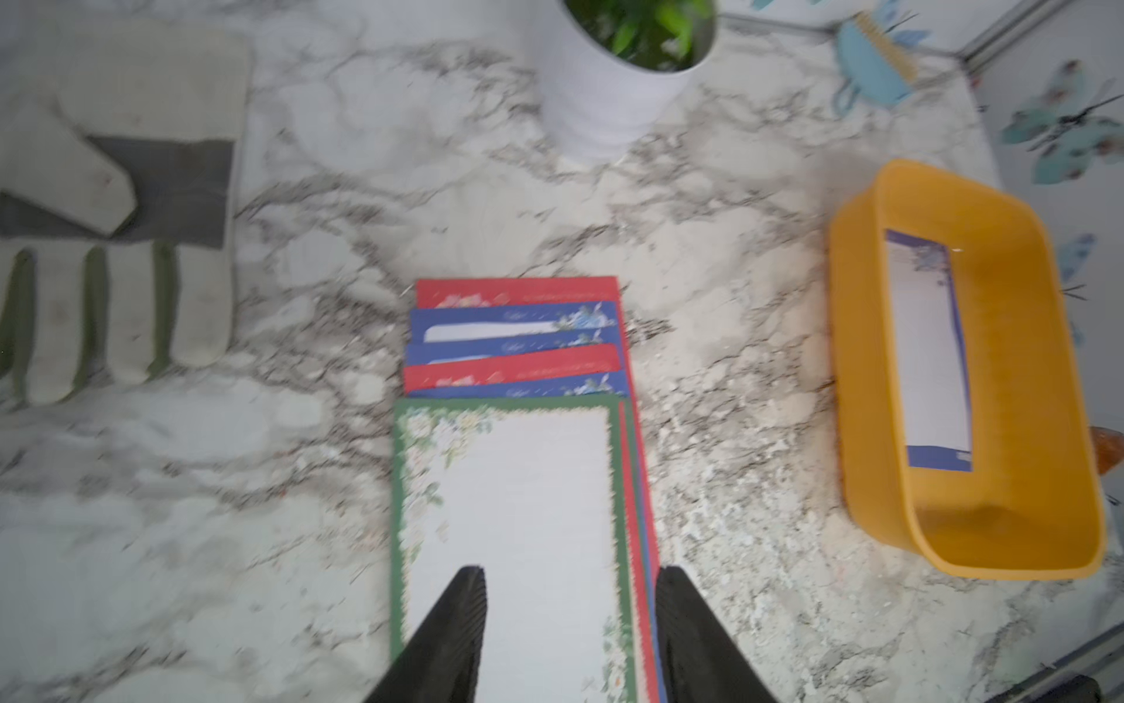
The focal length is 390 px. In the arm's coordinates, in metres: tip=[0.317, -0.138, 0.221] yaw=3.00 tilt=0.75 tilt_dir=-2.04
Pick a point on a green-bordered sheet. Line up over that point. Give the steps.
Green-bordered sheet: at (517, 498)
Going straight down, the gripper lands at: (486, 498)
Gap right in the picture: about 0.021 m
Gap up in the picture: about -0.001 m
Picture right, in the arm's axes = (cos(yaw), sin(yaw)) = (cos(3.00), sin(3.00)) = (-0.990, 0.141)
Picture up, in the arm's axes = (-sin(yaw), cos(yaw)) = (-0.141, -0.990)
Move = gap right * picture right + gap up * picture up = 0.021 * (-0.990, 0.141) + (-0.001) * (-0.141, -0.990) = (-0.021, 0.004) m
New position = tip + move = (0.317, -0.138) + (-0.021, 0.004) = (0.296, -0.134) m
Distance to move = sqrt((-0.021)^2 + 0.004^2) = 0.021 m
Already lined up (within 0.02 m)? 0.021 >= 0.02, so no
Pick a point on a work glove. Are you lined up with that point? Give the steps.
Work glove: at (116, 261)
Going straight down, the gripper lands at: (486, 498)
Gap right in the picture: about -0.238 m
Gap up in the picture: about 0.140 m
Picture right, in the arm's axes = (cos(yaw), sin(yaw)) = (cos(3.00), sin(3.00)) = (-0.990, 0.141)
Picture up, in the arm's axes = (-sin(yaw), cos(yaw)) = (-0.141, -0.990)
Move = gap right * picture right + gap up * picture up = -0.238 * (-0.990, 0.141) + 0.140 * (-0.141, -0.990) = (0.216, -0.172) m
New position = tip + move = (0.317, -0.138) + (0.216, -0.172) = (0.533, -0.310) m
Distance to move = sqrt(0.216^2 + (-0.172)^2) = 0.276 m
Lined up (within 0.02 m)? 0.276 >= 0.02, so no
